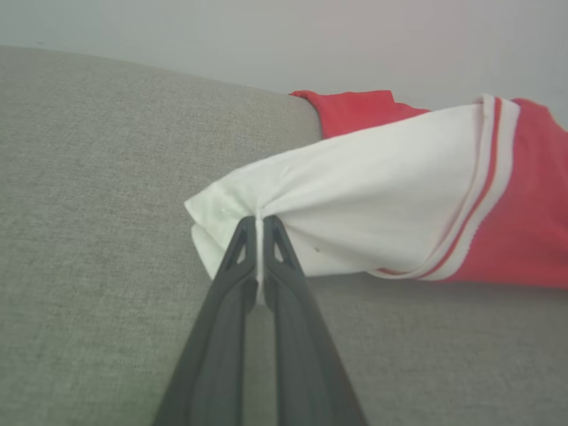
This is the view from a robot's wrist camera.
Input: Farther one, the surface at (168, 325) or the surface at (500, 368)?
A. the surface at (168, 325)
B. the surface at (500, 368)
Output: B
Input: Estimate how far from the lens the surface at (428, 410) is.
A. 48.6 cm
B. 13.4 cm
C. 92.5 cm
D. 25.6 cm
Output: B
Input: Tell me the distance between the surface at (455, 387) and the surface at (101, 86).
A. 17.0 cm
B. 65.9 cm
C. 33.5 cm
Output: C
